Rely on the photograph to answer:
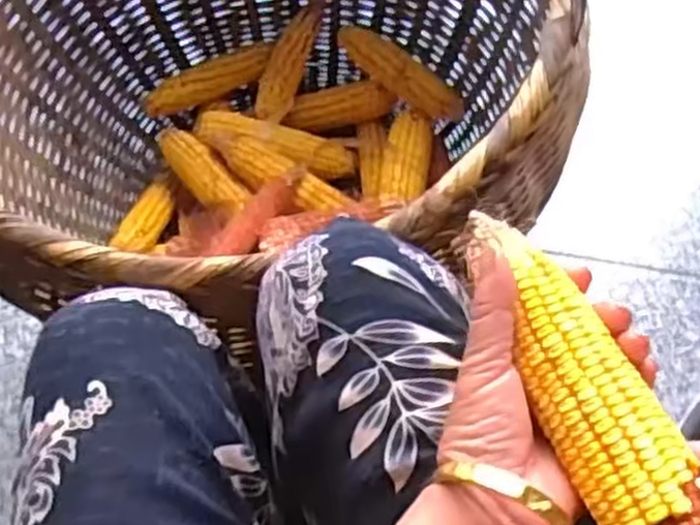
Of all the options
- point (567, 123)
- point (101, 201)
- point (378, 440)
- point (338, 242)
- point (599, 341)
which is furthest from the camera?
point (101, 201)

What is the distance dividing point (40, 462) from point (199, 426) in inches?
2.91

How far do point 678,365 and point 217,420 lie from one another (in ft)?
1.785

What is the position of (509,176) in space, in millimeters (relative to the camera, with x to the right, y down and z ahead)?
(105, -57, 532)

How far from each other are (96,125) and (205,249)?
0.658 feet

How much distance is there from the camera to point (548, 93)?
0.532 meters

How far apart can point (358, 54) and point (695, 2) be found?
17.69 inches

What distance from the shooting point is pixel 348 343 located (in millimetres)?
395

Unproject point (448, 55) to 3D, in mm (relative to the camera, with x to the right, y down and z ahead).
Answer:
(104, -219, 858)

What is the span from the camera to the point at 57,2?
2.609 ft

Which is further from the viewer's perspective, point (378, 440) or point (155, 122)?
point (155, 122)

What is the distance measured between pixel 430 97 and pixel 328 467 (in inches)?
20.54

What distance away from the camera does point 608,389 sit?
33.0cm

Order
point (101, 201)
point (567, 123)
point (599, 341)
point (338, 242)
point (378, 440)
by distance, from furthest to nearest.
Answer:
point (101, 201) > point (567, 123) > point (338, 242) > point (378, 440) > point (599, 341)

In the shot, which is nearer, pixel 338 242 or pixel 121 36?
pixel 338 242

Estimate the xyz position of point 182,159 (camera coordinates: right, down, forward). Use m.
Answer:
(-0.166, -0.103, 0.838)

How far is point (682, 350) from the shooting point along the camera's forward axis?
0.816 m

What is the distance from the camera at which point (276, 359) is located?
42.9 centimetres

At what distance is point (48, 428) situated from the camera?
41.2 centimetres

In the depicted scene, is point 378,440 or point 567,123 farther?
point 567,123

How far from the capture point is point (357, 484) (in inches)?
15.20

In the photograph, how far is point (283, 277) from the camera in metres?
0.423

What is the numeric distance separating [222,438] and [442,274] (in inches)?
5.82
